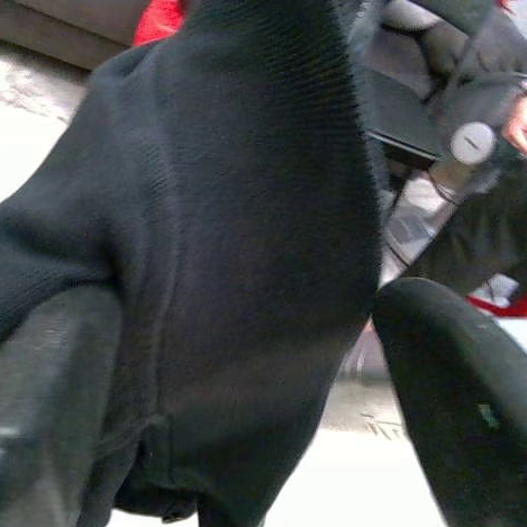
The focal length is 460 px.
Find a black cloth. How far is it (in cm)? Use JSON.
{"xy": [206, 190], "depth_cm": 9.5}
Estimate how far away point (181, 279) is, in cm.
9.6
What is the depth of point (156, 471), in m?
0.14
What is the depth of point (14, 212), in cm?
10.3
